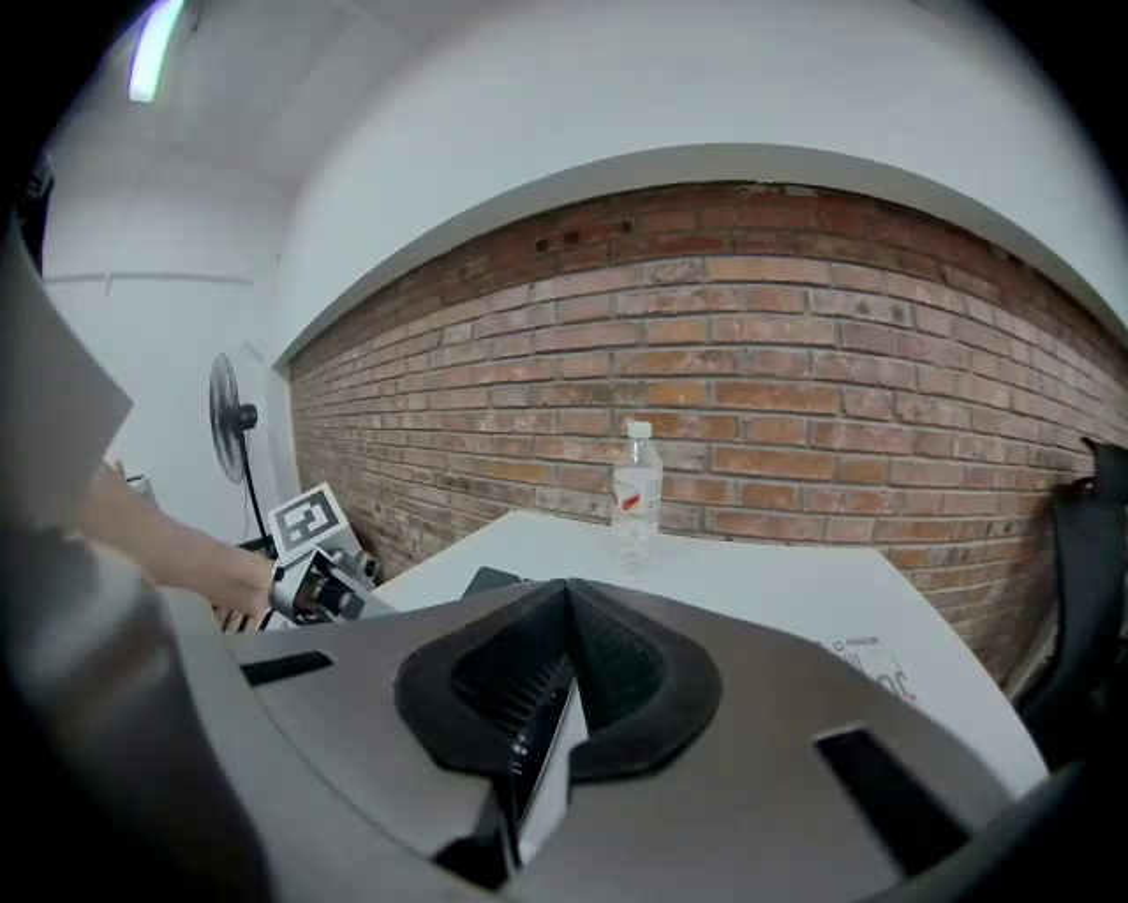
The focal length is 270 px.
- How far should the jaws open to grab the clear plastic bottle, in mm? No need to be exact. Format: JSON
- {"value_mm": 64}
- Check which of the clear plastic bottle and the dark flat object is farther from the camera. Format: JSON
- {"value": "clear plastic bottle"}
